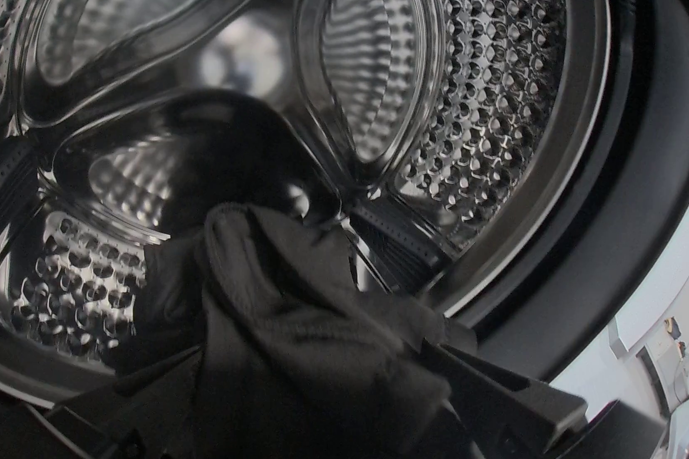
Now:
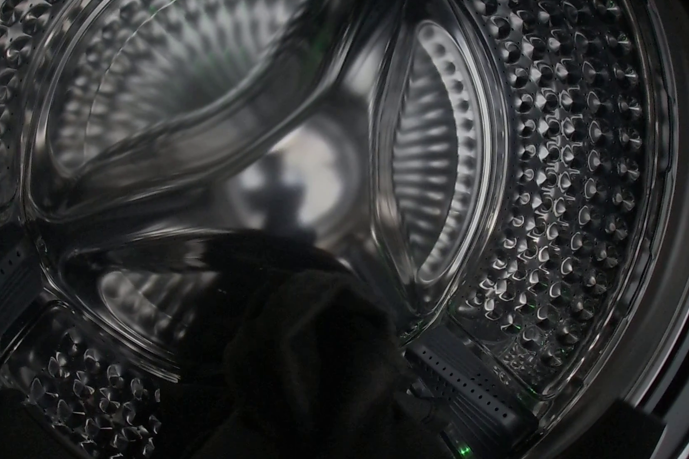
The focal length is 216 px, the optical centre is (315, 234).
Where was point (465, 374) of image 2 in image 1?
[396, 227]
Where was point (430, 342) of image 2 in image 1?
[369, 206]
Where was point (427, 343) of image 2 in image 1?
[366, 206]
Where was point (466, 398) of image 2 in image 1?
[399, 245]
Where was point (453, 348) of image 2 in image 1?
[388, 211]
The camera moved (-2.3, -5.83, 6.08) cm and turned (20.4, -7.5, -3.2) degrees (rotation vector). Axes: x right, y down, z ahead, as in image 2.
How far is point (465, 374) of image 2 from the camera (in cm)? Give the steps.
Match in image 1: (396, 227)
Lens distortion: too large to triangulate
Depth by eye ~ 17.0 cm
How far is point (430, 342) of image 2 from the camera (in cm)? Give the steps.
Match in image 1: (369, 206)
Lens distortion: too large to triangulate
Depth by eye ~ 22.6 cm
